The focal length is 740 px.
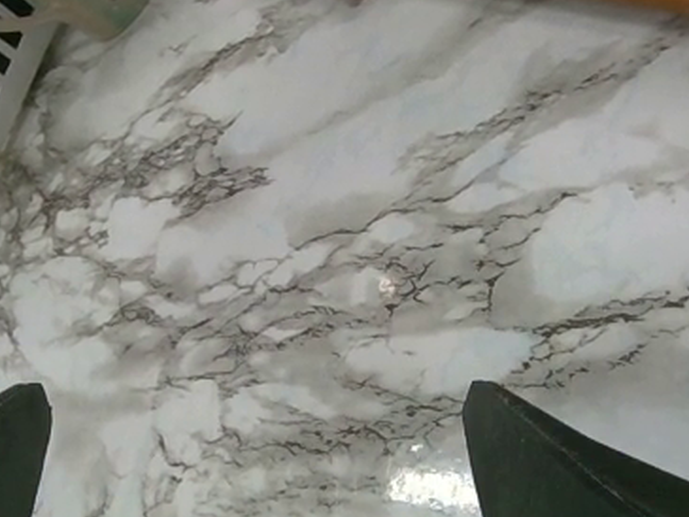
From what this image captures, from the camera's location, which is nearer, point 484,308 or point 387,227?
point 484,308

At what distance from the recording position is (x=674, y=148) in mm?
256

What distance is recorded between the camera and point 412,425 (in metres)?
0.27

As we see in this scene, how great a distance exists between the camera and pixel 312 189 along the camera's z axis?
0.35 m

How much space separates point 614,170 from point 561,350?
0.216ft

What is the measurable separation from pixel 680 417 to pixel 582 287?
0.05m

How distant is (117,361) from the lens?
1.234 ft

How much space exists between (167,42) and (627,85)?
12.02 inches

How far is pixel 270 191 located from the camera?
0.36 meters

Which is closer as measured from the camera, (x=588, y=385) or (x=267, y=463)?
(x=588, y=385)

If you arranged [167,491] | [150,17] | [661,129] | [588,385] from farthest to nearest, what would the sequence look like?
[150,17] → [167,491] → [661,129] → [588,385]

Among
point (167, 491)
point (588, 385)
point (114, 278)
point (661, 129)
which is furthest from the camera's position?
point (114, 278)

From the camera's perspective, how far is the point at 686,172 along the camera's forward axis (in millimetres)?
250

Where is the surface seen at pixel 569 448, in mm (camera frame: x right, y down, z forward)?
(32, 27, 106)

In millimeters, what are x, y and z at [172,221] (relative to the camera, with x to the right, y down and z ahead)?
(-93, -20, 397)

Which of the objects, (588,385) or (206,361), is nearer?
(588,385)

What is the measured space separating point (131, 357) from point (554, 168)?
223mm

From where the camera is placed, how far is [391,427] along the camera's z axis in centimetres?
27.1

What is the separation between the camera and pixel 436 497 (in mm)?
250

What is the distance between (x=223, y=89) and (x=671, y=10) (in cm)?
23.9

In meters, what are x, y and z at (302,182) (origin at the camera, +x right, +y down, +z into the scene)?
(-0.020, -0.036, 0.351)

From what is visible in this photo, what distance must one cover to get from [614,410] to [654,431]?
0.01 meters

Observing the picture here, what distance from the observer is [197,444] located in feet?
1.05
